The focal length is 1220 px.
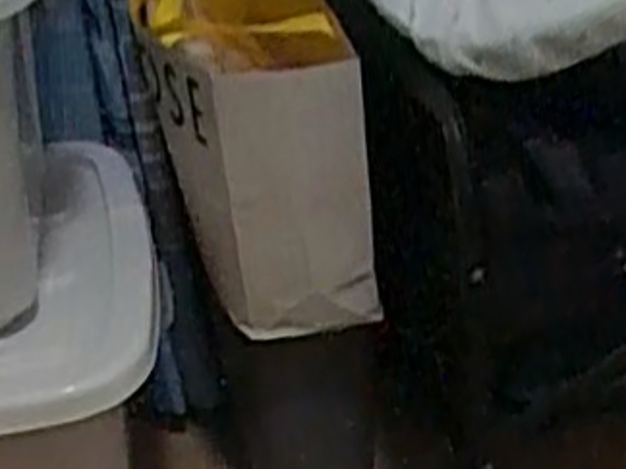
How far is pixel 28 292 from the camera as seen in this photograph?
3.238 feet

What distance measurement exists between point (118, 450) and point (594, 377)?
44.5 cm

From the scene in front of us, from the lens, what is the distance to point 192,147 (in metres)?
1.093

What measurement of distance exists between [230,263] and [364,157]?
0.523 feet

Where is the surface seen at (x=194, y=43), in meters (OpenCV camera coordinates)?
(-0.099, -0.157, 1.014)

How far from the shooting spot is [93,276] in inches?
43.67

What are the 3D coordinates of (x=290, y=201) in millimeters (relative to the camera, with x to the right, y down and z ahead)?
(-21, -30, 1139)

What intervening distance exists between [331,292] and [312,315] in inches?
1.10

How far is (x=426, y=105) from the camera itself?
3.521ft

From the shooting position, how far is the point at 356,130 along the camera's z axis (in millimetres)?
1091

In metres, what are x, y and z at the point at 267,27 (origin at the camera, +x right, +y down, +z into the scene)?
(-0.040, -0.176, 1.057)

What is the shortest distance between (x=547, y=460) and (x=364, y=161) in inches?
13.78

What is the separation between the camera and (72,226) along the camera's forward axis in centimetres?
108.6

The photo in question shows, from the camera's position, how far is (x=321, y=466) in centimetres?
136.8

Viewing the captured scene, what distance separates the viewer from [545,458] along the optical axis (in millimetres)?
1196

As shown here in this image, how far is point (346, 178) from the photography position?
1.129 meters
